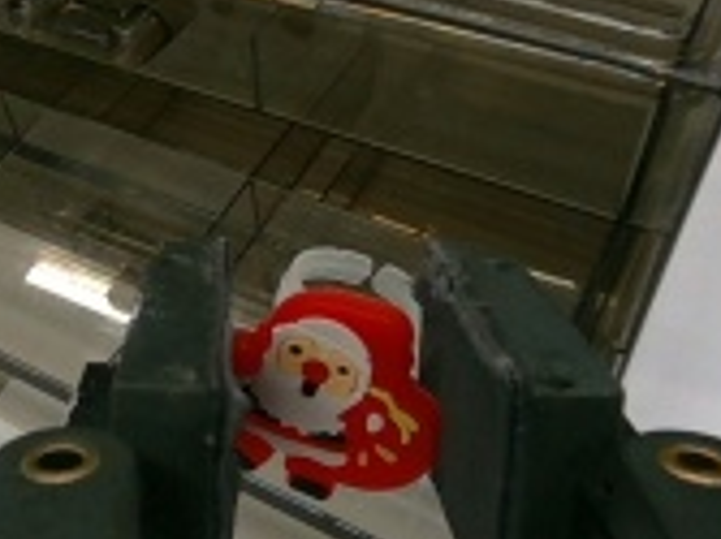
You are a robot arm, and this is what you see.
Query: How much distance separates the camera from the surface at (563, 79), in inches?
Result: Depth: 5.9 inches.
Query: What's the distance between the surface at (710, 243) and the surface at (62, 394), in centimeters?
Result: Roughly 18.2 centimeters.
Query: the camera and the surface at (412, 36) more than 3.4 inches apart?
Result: yes
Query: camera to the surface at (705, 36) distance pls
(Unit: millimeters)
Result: It's 147 millimeters away.
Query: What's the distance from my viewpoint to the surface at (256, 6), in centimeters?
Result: Roughly 16.5 centimeters.
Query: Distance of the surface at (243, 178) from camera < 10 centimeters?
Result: no
